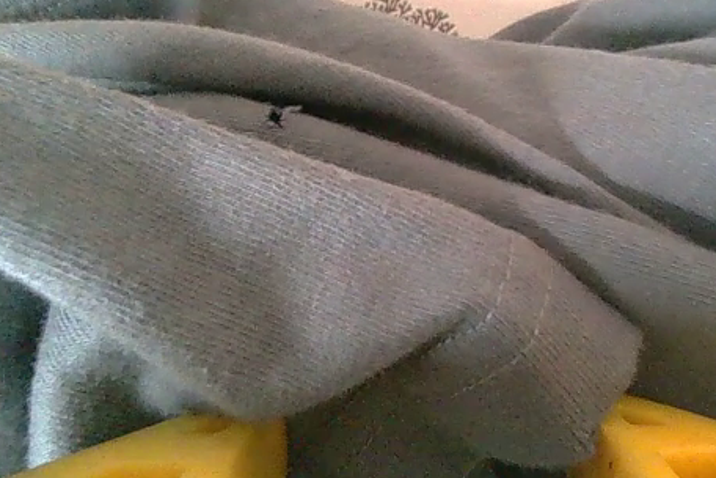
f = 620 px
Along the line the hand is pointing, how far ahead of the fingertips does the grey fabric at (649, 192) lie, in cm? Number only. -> 1.2
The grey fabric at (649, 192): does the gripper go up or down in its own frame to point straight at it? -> up
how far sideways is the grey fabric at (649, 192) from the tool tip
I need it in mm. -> 33 to the right
